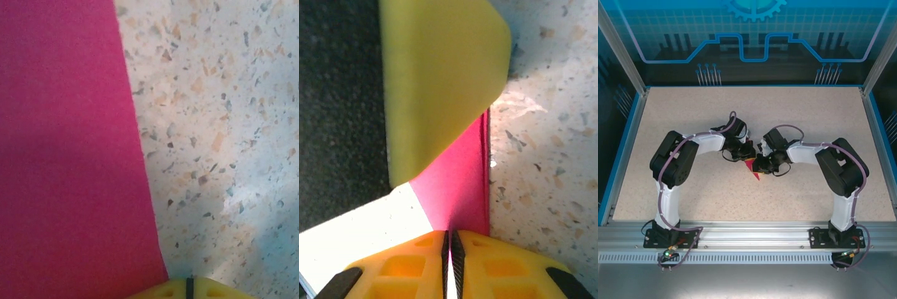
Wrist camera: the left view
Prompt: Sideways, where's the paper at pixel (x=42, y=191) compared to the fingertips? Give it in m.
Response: Left: 0.030 meters.

